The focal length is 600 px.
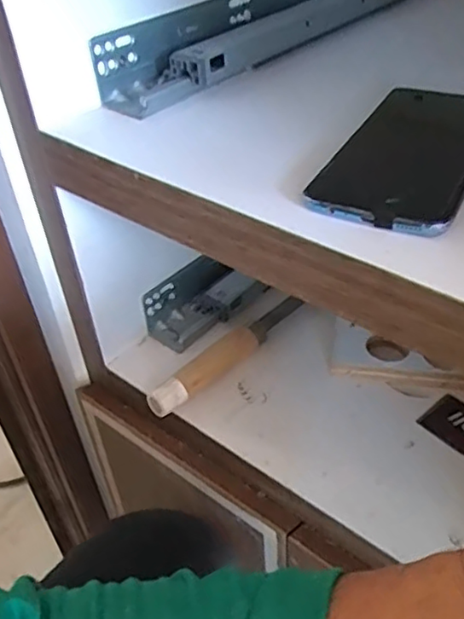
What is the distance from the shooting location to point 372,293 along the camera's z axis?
270mm

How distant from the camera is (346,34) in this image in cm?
50.0

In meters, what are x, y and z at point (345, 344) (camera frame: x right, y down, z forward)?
(0.097, 0.030, 0.509)

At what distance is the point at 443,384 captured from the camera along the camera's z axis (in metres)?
0.479

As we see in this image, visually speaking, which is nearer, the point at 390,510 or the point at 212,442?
the point at 390,510

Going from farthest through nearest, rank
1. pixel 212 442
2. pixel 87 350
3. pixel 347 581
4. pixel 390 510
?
pixel 87 350 → pixel 212 442 → pixel 390 510 → pixel 347 581

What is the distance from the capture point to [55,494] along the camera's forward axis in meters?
0.729

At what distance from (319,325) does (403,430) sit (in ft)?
0.405

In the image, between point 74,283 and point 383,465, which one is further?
point 74,283

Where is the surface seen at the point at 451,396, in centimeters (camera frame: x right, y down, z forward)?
(17.6, 7.0, 47.6)

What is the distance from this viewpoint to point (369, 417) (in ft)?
1.522

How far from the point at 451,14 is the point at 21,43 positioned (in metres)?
0.413

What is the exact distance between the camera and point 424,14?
0.556 metres

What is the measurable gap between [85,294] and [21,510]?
0.670 m

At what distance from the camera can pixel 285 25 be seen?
0.445m

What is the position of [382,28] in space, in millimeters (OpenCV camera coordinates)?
(134, -250, 523)

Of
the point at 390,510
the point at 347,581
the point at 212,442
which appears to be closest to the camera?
the point at 347,581

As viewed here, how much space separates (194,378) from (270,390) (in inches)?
2.55

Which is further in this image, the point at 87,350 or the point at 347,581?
the point at 87,350

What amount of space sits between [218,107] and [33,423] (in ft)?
1.317

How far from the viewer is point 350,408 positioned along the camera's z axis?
0.472 metres

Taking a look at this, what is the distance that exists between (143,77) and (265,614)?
0.352 metres

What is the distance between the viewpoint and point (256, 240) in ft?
0.994
